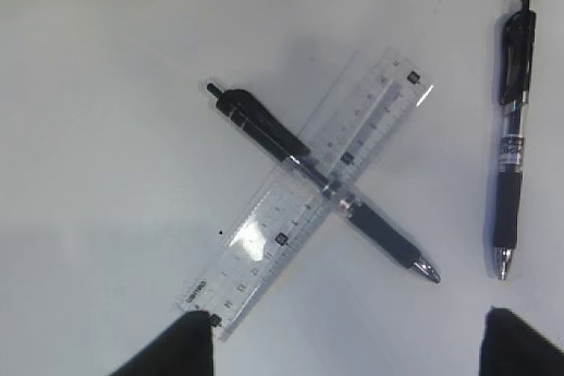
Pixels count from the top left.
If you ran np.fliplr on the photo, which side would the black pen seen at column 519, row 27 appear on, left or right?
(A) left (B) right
A
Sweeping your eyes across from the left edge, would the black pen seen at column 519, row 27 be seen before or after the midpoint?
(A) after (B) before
A
